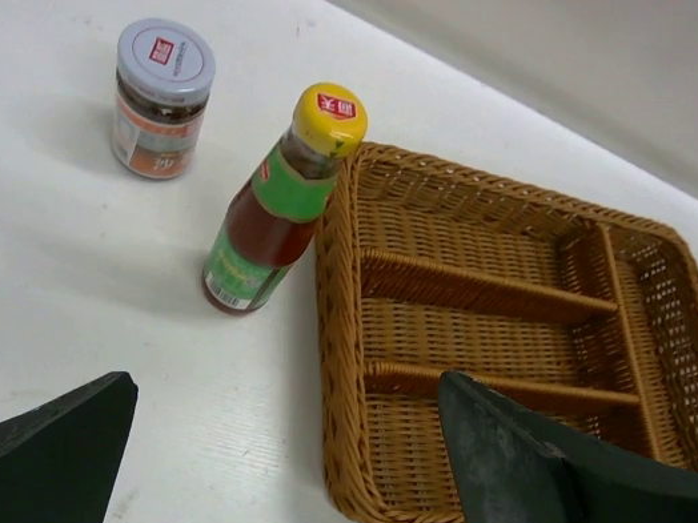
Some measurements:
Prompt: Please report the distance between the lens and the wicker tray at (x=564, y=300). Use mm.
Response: 431

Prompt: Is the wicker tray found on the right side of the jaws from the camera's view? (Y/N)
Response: Y

